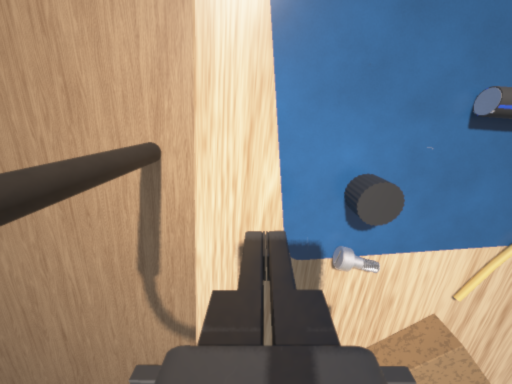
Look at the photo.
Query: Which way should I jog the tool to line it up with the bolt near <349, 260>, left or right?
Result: Aligning the TCP with the bolt near <349, 260> requires a shift to the right.
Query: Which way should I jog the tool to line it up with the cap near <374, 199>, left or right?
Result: Aligning the TCP with the cap near <374, 199> requires a shift to the right.
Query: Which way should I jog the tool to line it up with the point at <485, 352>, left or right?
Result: Aligning the TCP with the point at <485, 352> requires a shift to the right.
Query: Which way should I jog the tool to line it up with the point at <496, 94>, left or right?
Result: Aligning the TCP with the point at <496, 94> requires a shift to the right.
